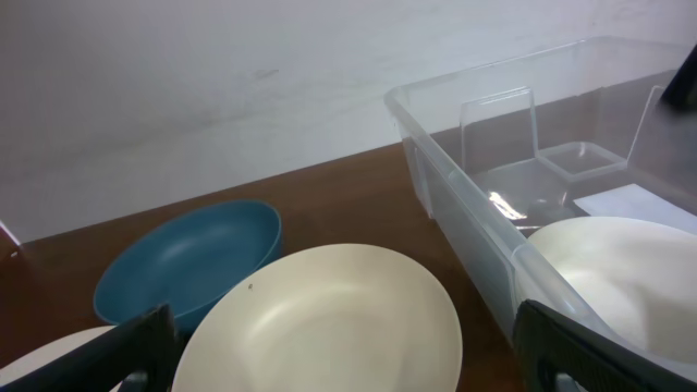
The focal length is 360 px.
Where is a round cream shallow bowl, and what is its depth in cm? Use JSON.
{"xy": [338, 322], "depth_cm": 31.3}
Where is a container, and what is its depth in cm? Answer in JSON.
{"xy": [534, 132], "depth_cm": 46.1}
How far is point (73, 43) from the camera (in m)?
0.485
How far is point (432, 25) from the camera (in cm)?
54.4
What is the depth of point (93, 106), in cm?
52.7
